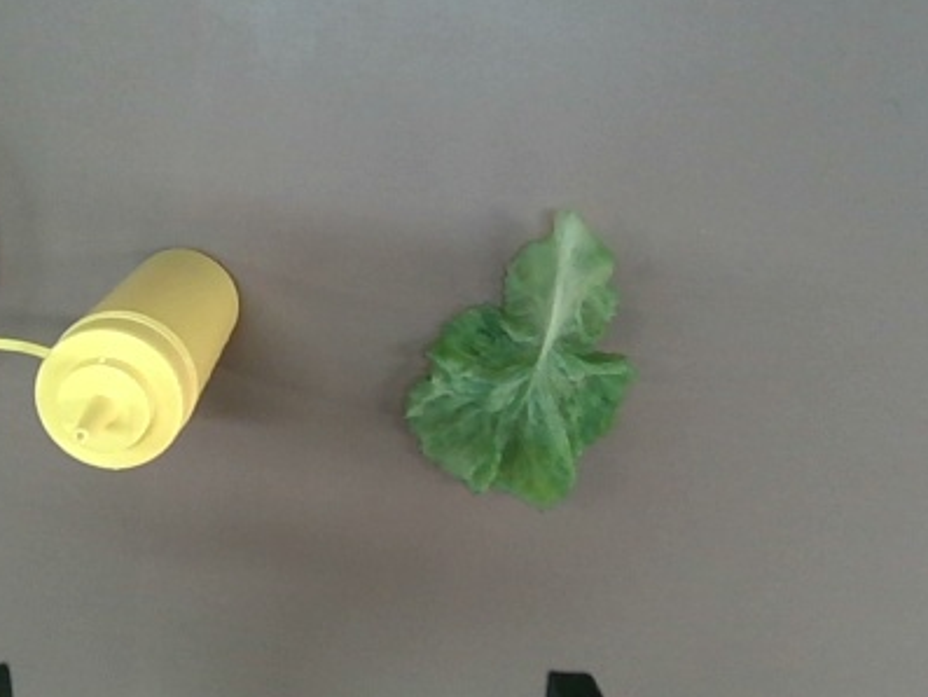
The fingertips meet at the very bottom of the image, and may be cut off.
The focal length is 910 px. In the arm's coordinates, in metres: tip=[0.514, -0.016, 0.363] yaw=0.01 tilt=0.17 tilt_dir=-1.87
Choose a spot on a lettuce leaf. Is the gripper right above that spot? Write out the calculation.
Lettuce leaf: pixel (520, 394)
Spot straight below the gripper: (355, 289)
Error right in the picture ≈ 0.093 m
Error up in the picture ≈ -0.057 m
Picture right, in the arm's axes = (cos(yaw), sin(yaw)) = (cos(0.01), sin(0.01)) = (1.000, 0.010)
Picture up, in the arm's axes = (-sin(yaw), cos(yaw)) = (-0.010, 1.000)
Move = error right * picture right + error up * picture up = 0.093 * (1.000, 0.010) + (-0.057) * (-0.010, 1.000) = (0.094, -0.056) m
New position = tip + move = (0.514, -0.016) + (0.094, -0.056) = (0.608, -0.072) m
Length of the move = sqrt(0.094^2 + (-0.056)^2) = 0.109 m
Lined up (within 0.02 m)? 0.109 >= 0.02, so no
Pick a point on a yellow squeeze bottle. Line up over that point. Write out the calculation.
Yellow squeeze bottle: pixel (125, 373)
Spot straight below the gripper: (355, 289)
Error right in the picture ≈ -0.085 m
Error up in the picture ≈ 0.002 m
Picture right, in the arm's axes = (cos(yaw), sin(yaw)) = (cos(0.01), sin(0.01)) = (1.000, 0.010)
Picture up, in the arm's axes = (-sin(yaw), cos(yaw)) = (-0.010, 1.000)
Move = error right * picture right + error up * picture up = -0.085 * (1.000, 0.010) + 0.002 * (-0.010, 1.000) = (-0.085, 0.001) m
New position = tip + move = (0.514, -0.016) + (-0.085, 0.001) = (0.429, -0.015) m
Length of the move = sqrt((-0.085)^2 + 0.001^2) = 0.085 m
Lined up to begin with (within 0.02 m)? 0.085 >= 0.02, so no
